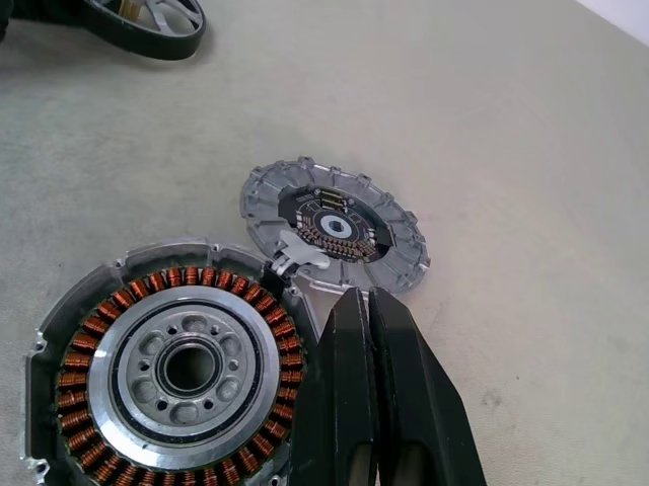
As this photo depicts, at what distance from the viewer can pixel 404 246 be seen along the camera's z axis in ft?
0.639

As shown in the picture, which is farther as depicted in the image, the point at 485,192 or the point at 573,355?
the point at 485,192

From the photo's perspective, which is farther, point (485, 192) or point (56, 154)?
point (485, 192)

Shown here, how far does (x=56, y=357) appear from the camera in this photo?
0.407 feet

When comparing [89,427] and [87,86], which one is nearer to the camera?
[89,427]

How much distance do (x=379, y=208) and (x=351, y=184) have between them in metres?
0.021

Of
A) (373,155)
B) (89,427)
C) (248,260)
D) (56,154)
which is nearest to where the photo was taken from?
(89,427)

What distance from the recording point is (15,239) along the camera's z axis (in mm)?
162

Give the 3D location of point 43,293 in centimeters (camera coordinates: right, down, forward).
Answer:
(-10.7, 2.0, 15.4)

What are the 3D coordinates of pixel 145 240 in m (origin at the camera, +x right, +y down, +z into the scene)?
(-0.077, -0.001, 0.178)

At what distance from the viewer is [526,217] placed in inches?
10.10

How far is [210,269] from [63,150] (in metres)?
0.110

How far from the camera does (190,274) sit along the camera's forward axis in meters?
0.148

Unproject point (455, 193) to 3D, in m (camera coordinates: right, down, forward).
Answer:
(0.086, -0.031, 0.251)

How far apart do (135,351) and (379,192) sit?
146 mm

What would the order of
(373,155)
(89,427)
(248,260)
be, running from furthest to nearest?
(373,155) → (248,260) → (89,427)

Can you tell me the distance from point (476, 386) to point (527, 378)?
29 millimetres

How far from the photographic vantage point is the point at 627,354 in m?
0.210

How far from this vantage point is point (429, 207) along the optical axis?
237 millimetres

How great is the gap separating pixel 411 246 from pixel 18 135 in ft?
0.656

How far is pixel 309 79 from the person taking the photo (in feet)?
0.941

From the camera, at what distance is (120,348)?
0.127 meters

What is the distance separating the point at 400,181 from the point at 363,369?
0.621 feet
